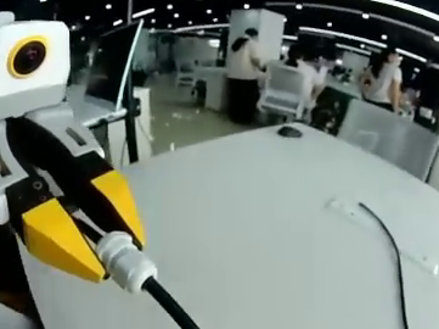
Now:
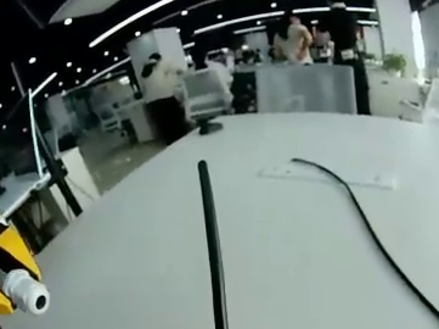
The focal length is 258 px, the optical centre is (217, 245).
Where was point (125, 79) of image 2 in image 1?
[215, 43]
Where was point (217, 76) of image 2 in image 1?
[302, 78]
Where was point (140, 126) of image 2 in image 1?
[212, 93]
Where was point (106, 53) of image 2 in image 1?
[209, 11]
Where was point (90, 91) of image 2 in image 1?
[177, 39]
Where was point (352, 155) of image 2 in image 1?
[409, 224]
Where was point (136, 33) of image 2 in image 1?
[245, 5]
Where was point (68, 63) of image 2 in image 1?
[169, 6]
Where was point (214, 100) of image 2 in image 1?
[291, 100]
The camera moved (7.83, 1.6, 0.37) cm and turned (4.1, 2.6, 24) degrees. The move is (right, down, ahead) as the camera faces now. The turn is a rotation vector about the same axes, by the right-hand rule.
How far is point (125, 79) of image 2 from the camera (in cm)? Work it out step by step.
Same point in image 1: (215, 43)
Lens distortion: too large to triangulate
Depth ~ 437.7 cm
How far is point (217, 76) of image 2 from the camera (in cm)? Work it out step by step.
Same point in image 1: (302, 78)
Lens distortion: too large to triangulate
Depth ~ 225.6 cm
